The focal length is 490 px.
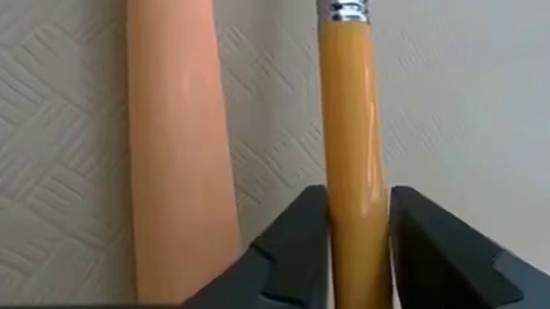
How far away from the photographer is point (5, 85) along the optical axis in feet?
0.298

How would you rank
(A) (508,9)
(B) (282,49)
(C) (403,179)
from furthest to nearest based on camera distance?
1. (A) (508,9)
2. (C) (403,179)
3. (B) (282,49)

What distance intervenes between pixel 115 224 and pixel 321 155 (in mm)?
60

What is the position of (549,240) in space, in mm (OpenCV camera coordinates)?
(151, 47, 257)

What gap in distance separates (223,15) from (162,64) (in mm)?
33

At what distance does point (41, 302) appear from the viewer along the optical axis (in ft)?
0.329

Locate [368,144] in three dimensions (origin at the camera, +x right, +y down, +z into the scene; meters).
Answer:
(0.018, -0.002, 0.091)

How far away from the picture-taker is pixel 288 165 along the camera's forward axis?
136 millimetres

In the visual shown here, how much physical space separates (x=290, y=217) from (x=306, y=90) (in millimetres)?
57

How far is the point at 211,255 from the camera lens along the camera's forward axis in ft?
0.312

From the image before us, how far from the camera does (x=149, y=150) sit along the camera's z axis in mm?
93

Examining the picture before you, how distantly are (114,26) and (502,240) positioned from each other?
195 millimetres

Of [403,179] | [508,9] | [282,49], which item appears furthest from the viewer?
[508,9]

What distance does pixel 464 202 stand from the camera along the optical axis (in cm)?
19.6

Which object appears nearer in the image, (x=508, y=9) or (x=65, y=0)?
(x=65, y=0)

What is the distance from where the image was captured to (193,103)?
0.093 metres

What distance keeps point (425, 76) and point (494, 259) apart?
113mm

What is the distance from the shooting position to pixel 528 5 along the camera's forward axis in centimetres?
22.0

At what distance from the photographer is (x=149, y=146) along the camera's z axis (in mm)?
93

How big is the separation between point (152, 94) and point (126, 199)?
2.6cm

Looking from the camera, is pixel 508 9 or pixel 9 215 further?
pixel 508 9

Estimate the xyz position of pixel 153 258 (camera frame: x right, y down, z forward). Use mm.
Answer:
(-22, 19, 94)

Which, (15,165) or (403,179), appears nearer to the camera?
(15,165)
